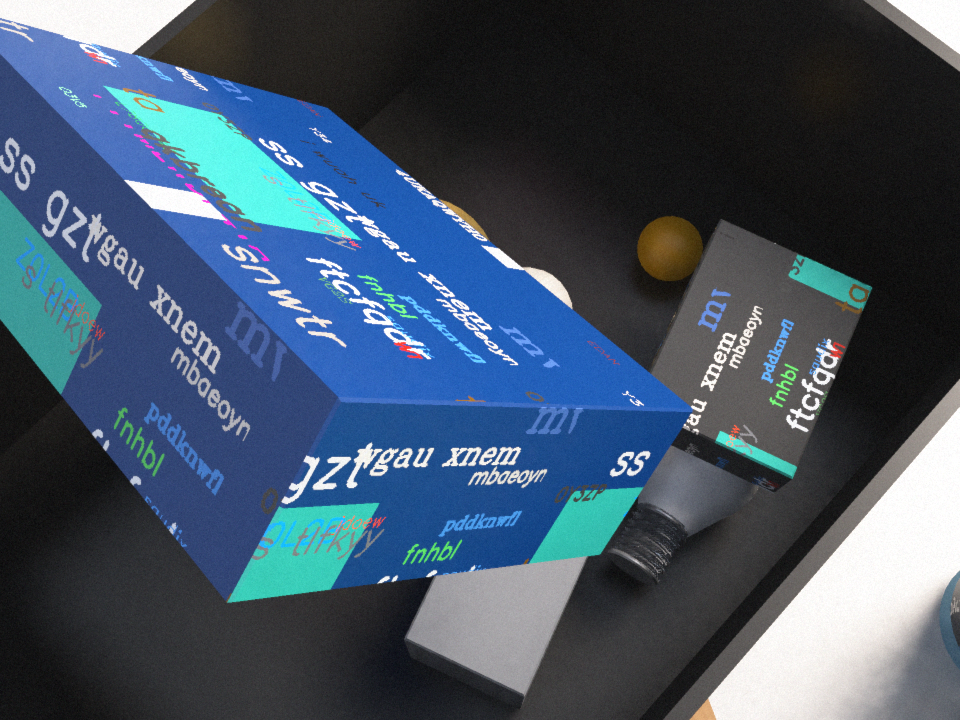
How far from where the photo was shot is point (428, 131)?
26.07 inches

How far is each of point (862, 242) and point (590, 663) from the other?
0.753ft

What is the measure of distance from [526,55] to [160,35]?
23.9cm

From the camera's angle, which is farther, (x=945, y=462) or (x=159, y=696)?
(x=945, y=462)

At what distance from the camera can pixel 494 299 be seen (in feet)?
1.346

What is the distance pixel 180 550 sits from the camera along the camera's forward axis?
59.2cm

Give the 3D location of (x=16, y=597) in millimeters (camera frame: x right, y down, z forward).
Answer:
(-204, 104, 585)

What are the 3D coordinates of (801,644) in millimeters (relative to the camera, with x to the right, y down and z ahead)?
(141, 125, 582)

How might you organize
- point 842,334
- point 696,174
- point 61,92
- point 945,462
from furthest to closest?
point 696,174
point 945,462
point 842,334
point 61,92

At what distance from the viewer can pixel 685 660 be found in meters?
0.576

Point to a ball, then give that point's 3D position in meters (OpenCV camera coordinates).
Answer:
(669, 248), at (0.087, -0.051, 0.609)

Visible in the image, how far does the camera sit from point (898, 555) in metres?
0.595

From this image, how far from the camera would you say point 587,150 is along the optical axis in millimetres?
659

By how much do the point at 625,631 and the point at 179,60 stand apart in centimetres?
30.2

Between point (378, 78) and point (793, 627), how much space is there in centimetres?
31.9

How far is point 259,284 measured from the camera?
12.76 inches

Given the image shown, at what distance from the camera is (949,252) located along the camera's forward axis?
0.570 meters
